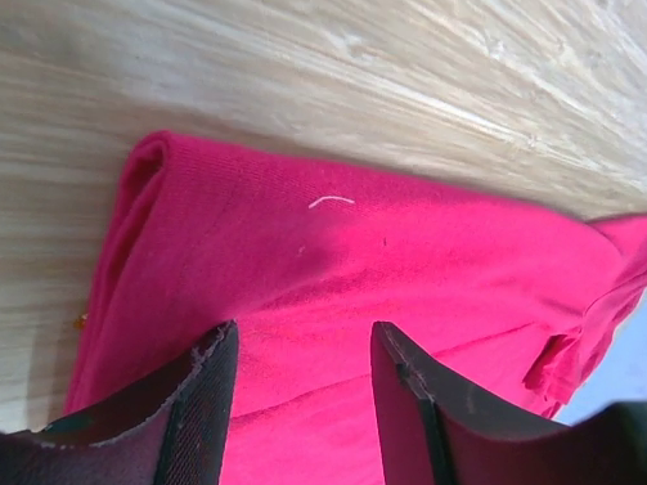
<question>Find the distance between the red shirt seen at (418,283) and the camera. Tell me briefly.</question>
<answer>The red shirt seen at (418,283) sits 20.4 centimeters from the camera.</answer>
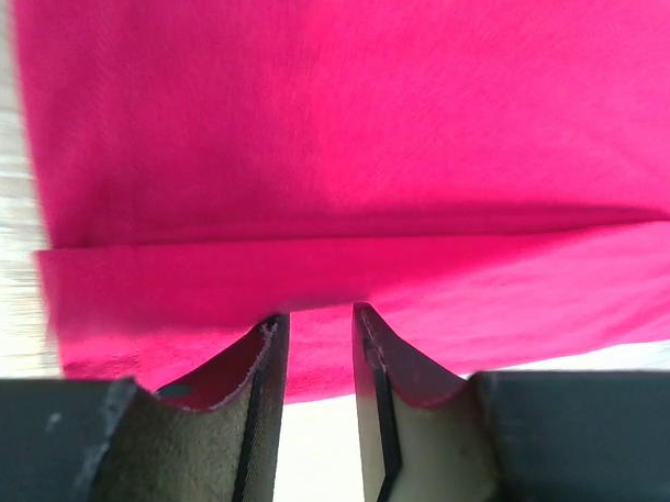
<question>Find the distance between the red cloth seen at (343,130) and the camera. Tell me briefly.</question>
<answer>The red cloth seen at (343,130) sits 12.7 centimeters from the camera.</answer>
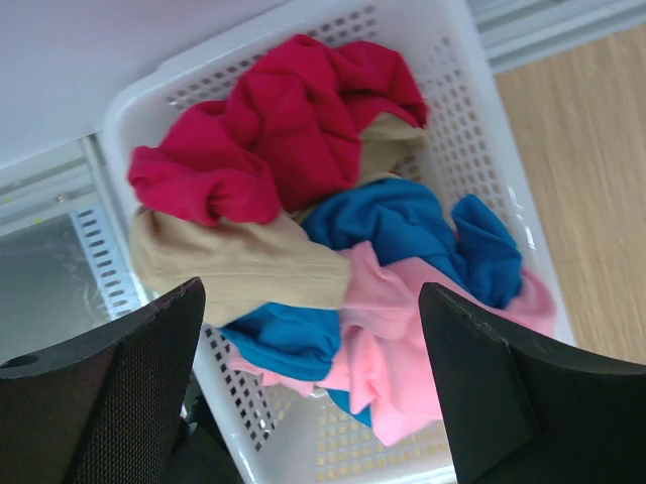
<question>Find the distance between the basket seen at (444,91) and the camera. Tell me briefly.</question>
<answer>The basket seen at (444,91) sits 28.4 centimeters from the camera.</answer>
